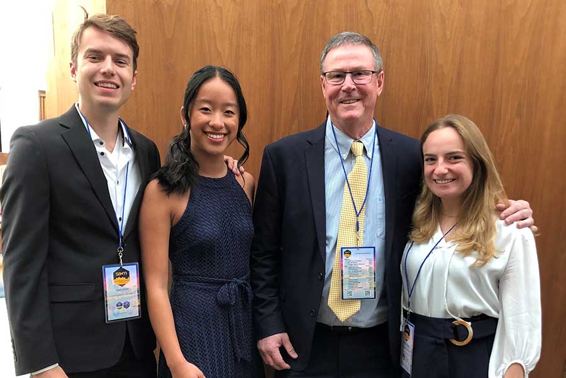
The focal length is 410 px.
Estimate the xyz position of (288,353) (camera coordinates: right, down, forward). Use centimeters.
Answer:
(2, 72, 180)

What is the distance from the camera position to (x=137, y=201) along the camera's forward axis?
1567mm

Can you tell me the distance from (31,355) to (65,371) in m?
0.15

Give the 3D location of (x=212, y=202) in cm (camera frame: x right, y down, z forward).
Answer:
(-27, 5, 160)

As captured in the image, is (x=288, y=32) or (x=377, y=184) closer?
(x=377, y=184)

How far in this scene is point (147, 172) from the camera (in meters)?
1.68

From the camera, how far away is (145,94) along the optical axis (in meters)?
2.12

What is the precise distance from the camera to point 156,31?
208 cm

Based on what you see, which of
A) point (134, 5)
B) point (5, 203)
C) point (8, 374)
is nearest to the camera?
point (5, 203)

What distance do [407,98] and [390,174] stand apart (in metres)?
0.66

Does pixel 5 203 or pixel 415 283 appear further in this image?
pixel 415 283

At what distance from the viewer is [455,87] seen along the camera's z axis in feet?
7.34

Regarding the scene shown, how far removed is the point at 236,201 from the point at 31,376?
0.95m

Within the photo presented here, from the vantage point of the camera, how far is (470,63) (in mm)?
2215

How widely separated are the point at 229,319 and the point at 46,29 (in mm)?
6707

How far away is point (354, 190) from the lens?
1.78 m

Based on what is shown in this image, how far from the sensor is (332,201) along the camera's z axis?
180 centimetres

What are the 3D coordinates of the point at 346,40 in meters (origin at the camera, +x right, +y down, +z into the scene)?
(0.28, -0.65, 1.79)

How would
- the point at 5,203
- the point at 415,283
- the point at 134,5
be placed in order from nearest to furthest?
the point at 5,203 < the point at 415,283 < the point at 134,5

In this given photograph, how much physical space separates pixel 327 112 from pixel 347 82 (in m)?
0.53

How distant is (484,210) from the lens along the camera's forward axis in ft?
5.23

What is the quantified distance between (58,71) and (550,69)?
3377 millimetres

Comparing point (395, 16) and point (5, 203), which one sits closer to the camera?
point (5, 203)
